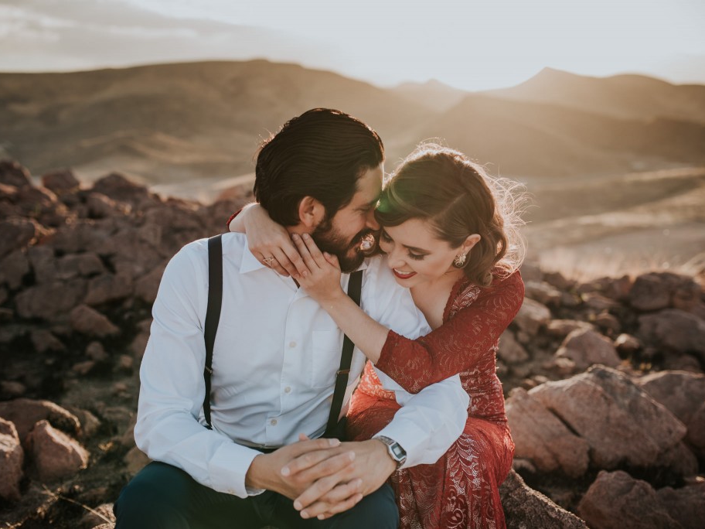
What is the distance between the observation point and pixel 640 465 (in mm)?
3938

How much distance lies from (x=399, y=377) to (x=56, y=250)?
5.96m

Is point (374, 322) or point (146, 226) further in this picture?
point (146, 226)

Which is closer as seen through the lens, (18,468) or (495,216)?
(495,216)

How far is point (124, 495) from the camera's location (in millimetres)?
1994

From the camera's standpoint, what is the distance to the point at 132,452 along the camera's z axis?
387 cm

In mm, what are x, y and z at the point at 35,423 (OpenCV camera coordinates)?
(-2340, 1171, 3936)

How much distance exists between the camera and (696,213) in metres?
21.3

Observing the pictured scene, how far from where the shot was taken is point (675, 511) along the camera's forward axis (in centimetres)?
341

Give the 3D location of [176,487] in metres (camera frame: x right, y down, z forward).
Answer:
(-0.68, 0.86, 2.06)

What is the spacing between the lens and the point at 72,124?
48.3 metres

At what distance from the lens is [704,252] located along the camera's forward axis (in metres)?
15.4

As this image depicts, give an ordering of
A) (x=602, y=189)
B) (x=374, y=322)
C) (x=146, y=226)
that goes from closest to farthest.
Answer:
(x=374, y=322)
(x=146, y=226)
(x=602, y=189)

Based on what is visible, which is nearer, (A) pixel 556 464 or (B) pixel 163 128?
(A) pixel 556 464

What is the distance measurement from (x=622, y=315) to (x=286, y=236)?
6.18 m

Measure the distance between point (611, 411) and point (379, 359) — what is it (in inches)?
98.0

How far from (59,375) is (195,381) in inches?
132

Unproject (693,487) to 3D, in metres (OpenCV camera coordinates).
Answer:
(2.27, 1.49, 3.54)

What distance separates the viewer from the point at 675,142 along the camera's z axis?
44.5 m

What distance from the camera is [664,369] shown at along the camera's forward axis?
19.4 ft

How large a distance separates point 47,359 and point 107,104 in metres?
53.8

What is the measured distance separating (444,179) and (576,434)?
2521mm

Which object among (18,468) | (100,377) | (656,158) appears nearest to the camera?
(18,468)
